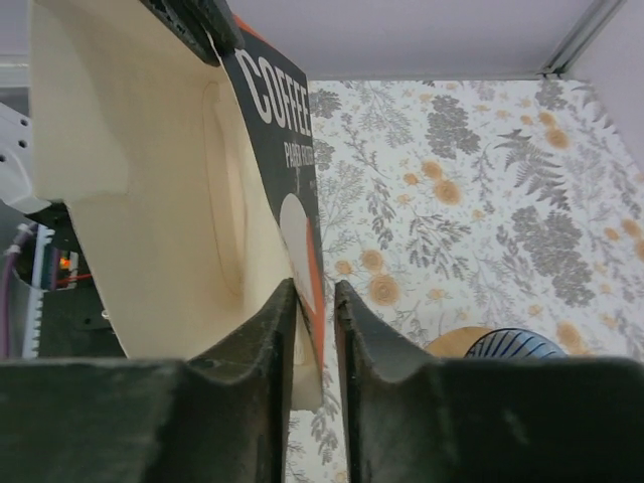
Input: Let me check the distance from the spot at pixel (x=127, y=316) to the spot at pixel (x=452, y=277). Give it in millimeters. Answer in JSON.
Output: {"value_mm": 428}
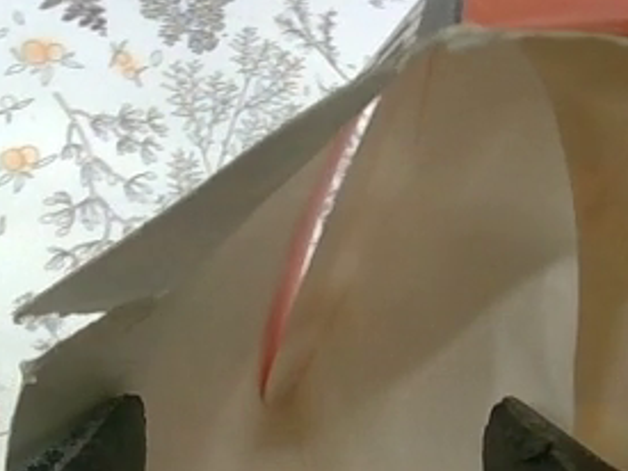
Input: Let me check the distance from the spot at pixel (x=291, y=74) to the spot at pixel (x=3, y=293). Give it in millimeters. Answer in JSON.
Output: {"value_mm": 197}
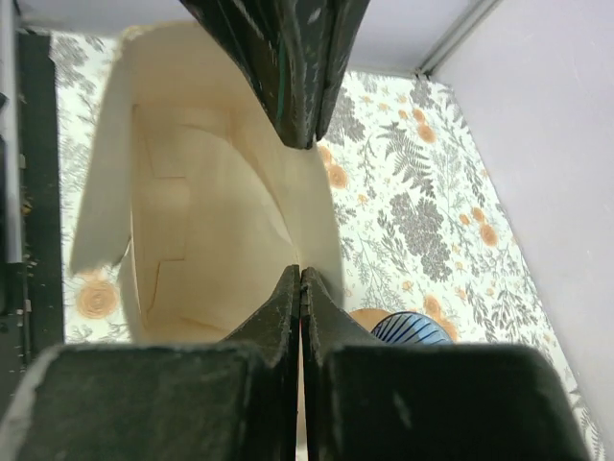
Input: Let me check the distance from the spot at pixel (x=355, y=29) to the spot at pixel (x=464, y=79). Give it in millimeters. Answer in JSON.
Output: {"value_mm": 776}
